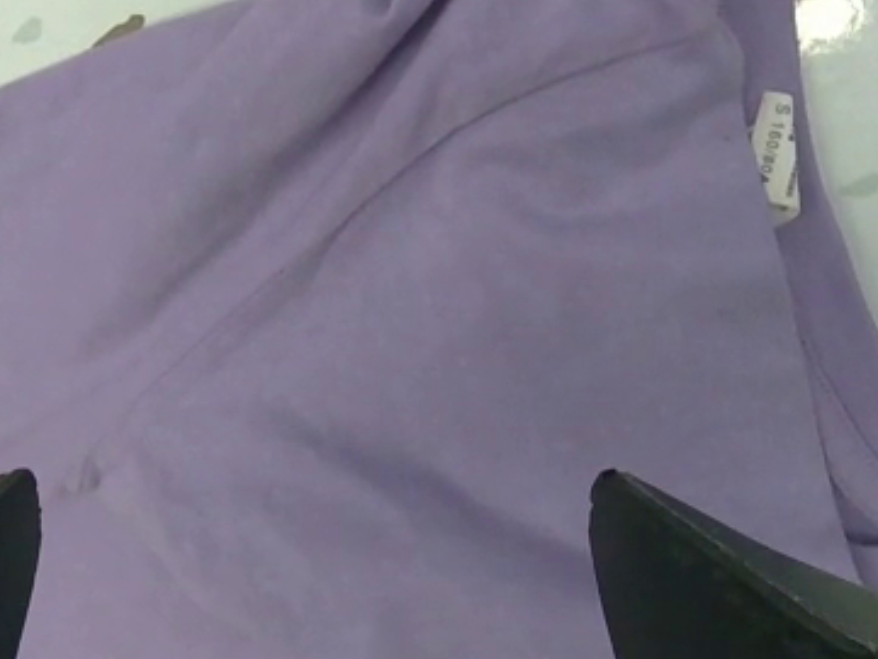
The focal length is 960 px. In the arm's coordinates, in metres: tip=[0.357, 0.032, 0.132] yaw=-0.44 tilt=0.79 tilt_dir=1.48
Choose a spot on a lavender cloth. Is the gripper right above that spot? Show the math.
Lavender cloth: at (314, 280)
Spot straight below the gripper: (458, 389)
Gap right in the image ≈ -0.041 m
Gap up in the image ≈ 0.028 m
Image right, in the arm's axes = (cos(yaw), sin(yaw)) = (cos(-0.44), sin(-0.44)) = (0.905, -0.426)
Image up, in the arm's axes = (-sin(yaw), cos(yaw)) = (0.426, 0.905)
Move = gap right × image right + gap up × image up = -0.041 × (0.905, -0.426) + 0.028 × (0.426, 0.905) = (-0.025, 0.043) m
Target = tip + move = (0.357, 0.032) + (-0.025, 0.043) = (0.332, 0.075) m
Length of the move = √((-0.025)² + 0.043²) = 0.050 m
Lined up (within 0.02 m)? 0.050 ≥ 0.02, so no
